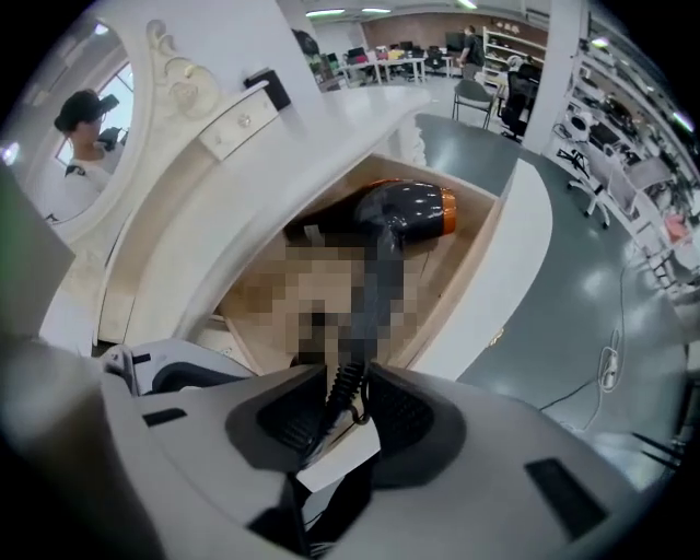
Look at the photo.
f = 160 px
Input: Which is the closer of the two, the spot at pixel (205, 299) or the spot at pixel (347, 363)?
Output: the spot at pixel (347, 363)
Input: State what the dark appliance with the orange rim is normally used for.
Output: Drying hair
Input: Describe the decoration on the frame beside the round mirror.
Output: The pale frame has raised, curling scrollwork carved on it.
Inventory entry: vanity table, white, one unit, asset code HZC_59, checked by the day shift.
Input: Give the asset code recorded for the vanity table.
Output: The asset code for the vanity table is HZC_59.
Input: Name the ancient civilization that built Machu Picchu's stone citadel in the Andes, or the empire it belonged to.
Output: Machu Picchu was built by the Inca Empire.
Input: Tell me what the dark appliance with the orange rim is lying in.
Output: An open wooden drawer
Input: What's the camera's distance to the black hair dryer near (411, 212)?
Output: 0.152 metres
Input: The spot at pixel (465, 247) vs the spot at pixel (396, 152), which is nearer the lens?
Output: the spot at pixel (465, 247)
